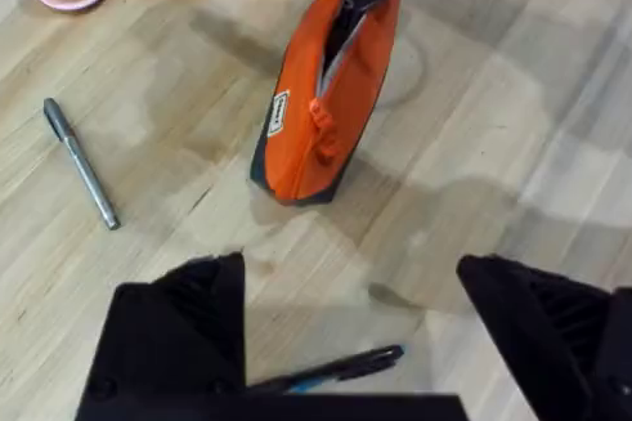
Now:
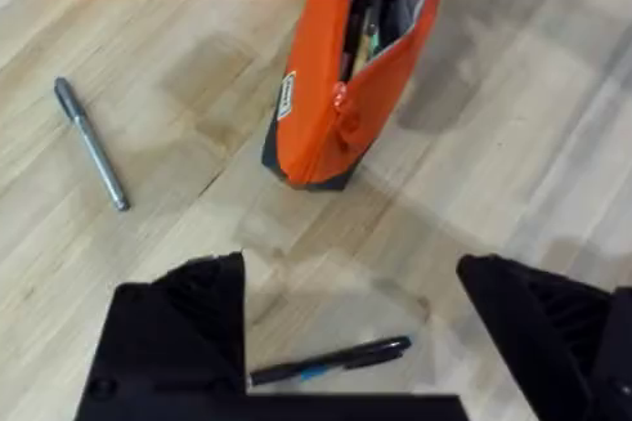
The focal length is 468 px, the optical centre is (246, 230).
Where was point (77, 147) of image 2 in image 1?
[67, 167]
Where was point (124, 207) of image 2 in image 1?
[114, 226]
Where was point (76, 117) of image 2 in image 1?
[65, 138]
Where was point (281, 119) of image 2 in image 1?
[271, 135]
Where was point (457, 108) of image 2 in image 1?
[440, 119]
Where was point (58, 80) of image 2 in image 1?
[47, 101]
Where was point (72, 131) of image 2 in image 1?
[62, 152]
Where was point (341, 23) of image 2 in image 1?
[323, 40]
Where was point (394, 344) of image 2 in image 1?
[387, 353]
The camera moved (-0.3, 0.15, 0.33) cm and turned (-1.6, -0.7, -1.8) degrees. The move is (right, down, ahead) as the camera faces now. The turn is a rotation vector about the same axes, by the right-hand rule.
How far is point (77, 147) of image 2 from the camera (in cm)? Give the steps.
Same point in image 1: (67, 167)
Lens distortion: small
With the camera's turn undone = (67, 167) rotated by (1.6, 0.7, 1.8) degrees = (75, 148)
Disparity in x = 75 - 77 = -2 px, too small to triangulate
Depth ≈ 41.9 cm
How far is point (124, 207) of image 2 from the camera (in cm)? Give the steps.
Same point in image 1: (114, 226)
Lens distortion: small
With the camera's turn undone = (114, 226) rotated by (1.6, 0.7, 1.8) degrees = (120, 209)
Disparity in x = 120 - 124 = -4 px, too small to triangulate
Depth ≈ 39.9 cm
